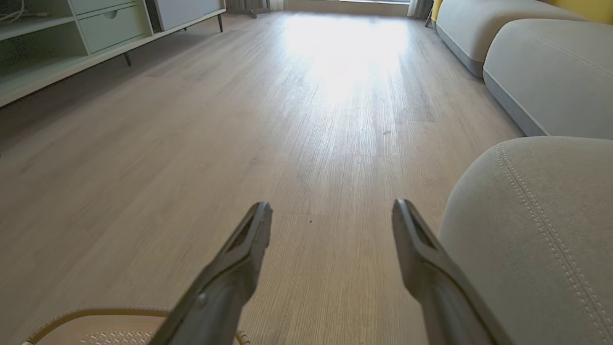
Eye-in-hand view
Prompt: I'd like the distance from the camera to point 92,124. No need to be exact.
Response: Roughly 124 cm.

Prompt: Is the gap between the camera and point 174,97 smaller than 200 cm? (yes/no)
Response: yes

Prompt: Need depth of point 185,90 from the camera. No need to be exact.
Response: I'd estimate 151 cm.

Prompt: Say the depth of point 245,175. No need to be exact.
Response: Around 94 cm.

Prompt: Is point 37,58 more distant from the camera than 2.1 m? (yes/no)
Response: no

